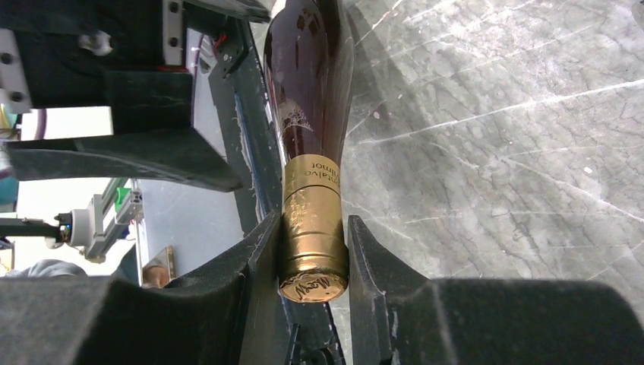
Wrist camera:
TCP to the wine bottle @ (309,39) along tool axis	4.2 inches
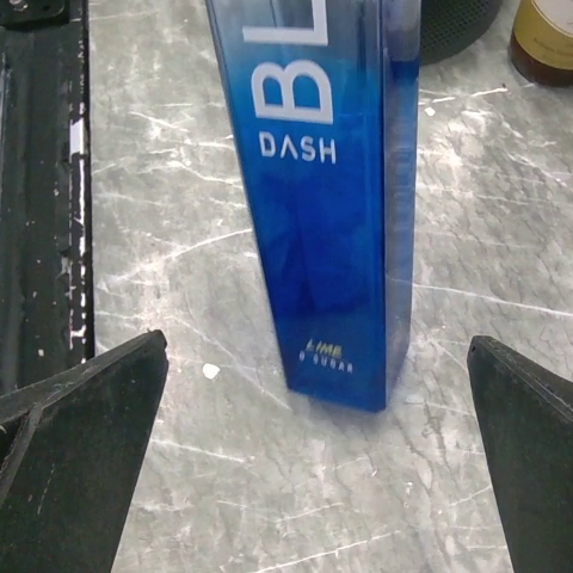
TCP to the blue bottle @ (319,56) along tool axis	3.4 inches
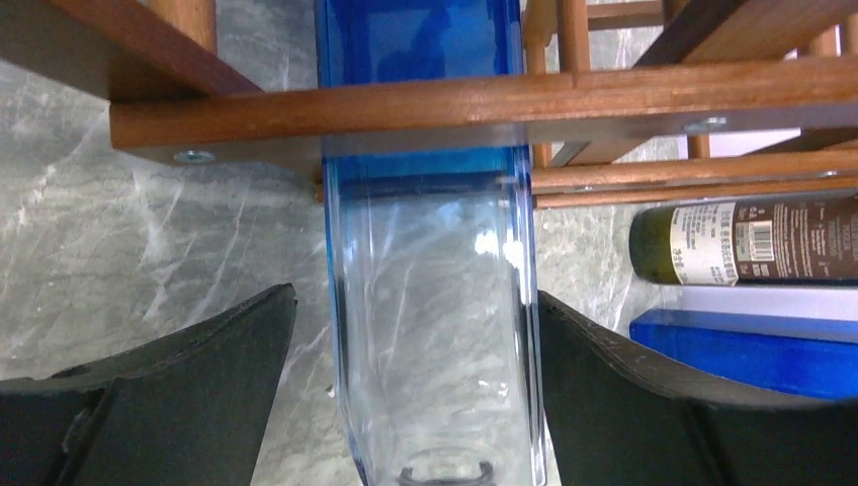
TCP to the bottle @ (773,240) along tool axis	5.0 inches
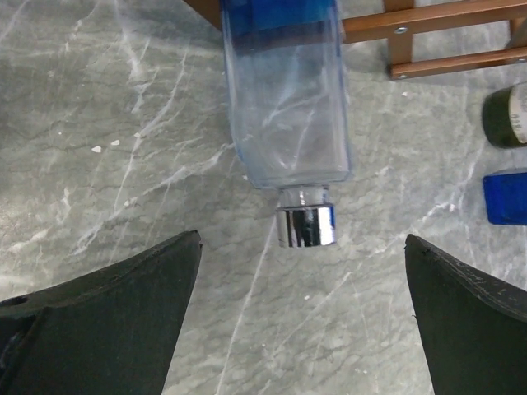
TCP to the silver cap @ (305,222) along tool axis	1.2 inches
